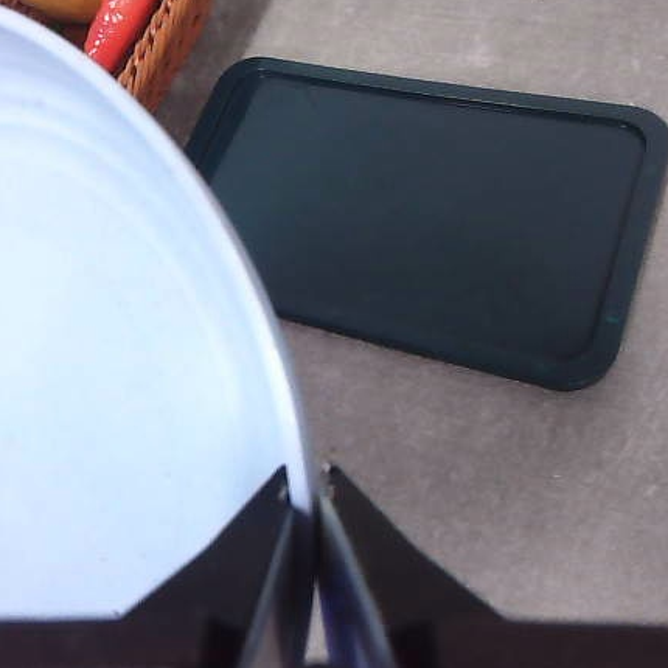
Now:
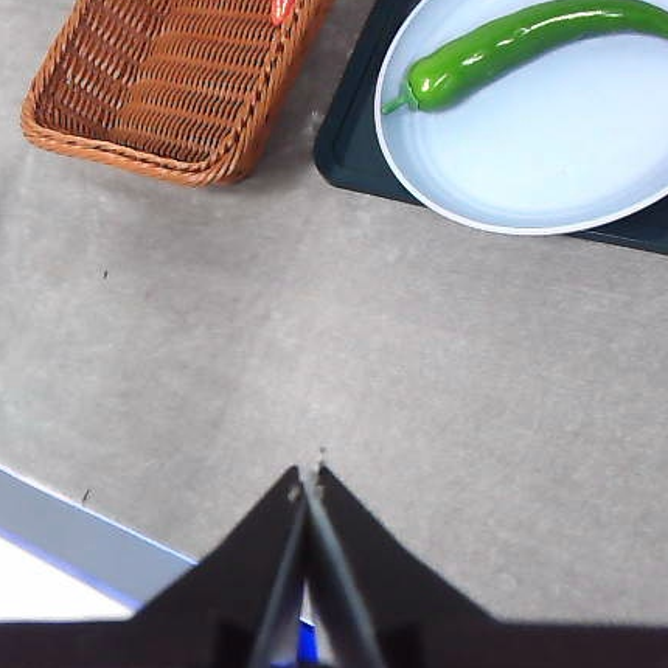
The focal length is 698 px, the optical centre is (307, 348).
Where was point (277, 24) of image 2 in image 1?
hidden
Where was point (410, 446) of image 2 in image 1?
hidden
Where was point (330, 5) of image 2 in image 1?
[168, 85]
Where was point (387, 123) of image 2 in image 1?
hidden
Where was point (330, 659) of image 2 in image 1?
on the gripper
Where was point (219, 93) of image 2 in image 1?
hidden
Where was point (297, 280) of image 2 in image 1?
hidden
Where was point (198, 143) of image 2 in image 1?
hidden
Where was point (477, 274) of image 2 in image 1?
[313, 389]
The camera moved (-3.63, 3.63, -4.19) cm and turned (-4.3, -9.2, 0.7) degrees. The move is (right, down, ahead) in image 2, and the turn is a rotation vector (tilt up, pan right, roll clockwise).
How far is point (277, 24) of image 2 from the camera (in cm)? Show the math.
Match in image 1: hidden, so can't triangulate
Depth by eye: about 45.5 cm
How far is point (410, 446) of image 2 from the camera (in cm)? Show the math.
Match in image 1: hidden, so can't triangulate
Depth by eye: about 38.9 cm
